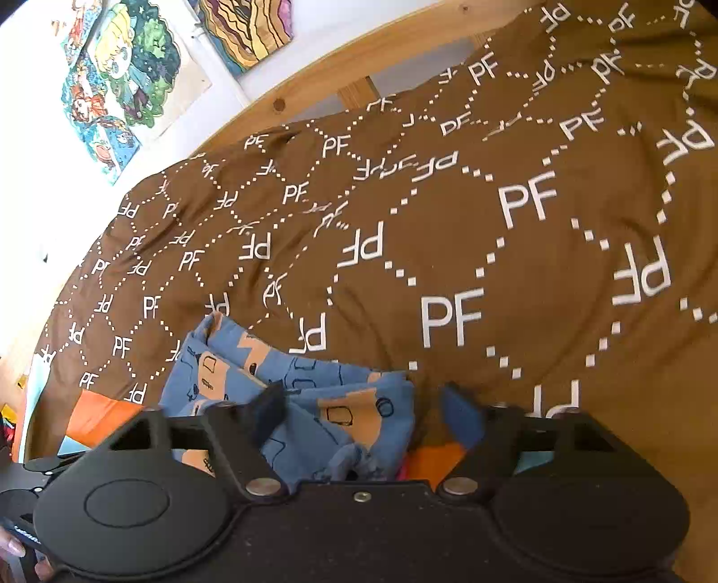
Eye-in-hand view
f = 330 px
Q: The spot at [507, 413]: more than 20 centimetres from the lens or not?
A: no
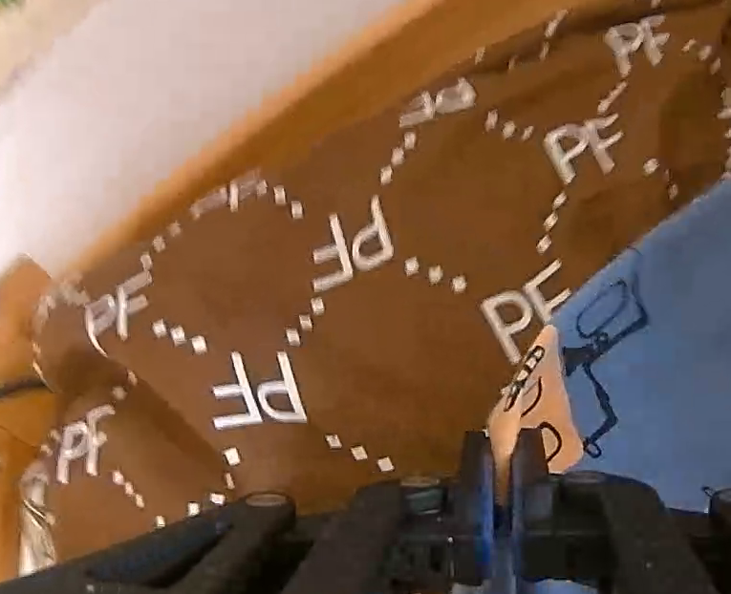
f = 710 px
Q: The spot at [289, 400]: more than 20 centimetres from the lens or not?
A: yes
